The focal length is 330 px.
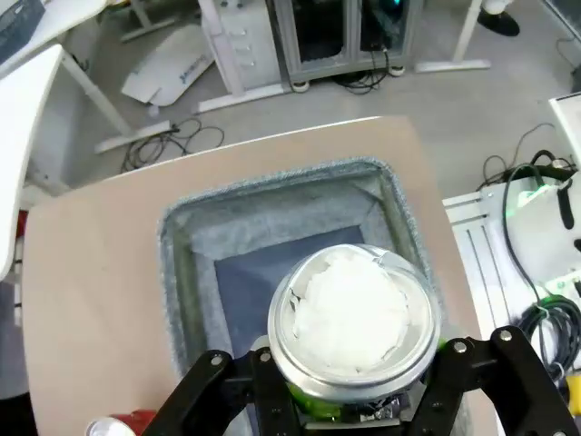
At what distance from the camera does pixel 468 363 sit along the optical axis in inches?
3.31

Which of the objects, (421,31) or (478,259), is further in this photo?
(421,31)

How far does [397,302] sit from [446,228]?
291 mm

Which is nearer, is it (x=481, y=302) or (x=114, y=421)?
(x=114, y=421)

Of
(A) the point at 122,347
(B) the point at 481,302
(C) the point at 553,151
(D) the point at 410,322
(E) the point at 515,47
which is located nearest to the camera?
(D) the point at 410,322

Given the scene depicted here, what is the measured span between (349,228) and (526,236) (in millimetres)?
298

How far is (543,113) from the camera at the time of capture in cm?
135.2

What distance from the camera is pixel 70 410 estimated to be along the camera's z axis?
0.304 metres

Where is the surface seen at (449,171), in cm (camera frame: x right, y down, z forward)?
(67.3, -22.0, 127.6)

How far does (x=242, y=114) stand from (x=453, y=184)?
98.8 cm

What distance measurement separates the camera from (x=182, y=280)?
0.312 metres

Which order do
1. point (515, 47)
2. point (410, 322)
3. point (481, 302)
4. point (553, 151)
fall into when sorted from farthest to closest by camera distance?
1. point (515, 47)
2. point (553, 151)
3. point (481, 302)
4. point (410, 322)

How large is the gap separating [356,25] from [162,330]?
129.9 centimetres

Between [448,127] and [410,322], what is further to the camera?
[448,127]

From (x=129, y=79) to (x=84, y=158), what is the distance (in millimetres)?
508

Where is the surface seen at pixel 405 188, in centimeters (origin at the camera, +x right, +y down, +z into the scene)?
(13.3, -4.0, 36.6)

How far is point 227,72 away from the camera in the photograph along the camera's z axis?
1331 millimetres

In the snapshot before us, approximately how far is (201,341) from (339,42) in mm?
1378

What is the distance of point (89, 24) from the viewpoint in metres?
1.845

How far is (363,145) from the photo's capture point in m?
0.390

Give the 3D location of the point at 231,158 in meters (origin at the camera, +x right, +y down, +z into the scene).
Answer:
(-0.075, -0.080, 0.401)

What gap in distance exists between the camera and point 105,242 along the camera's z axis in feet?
1.240

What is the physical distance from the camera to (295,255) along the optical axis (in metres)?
0.337
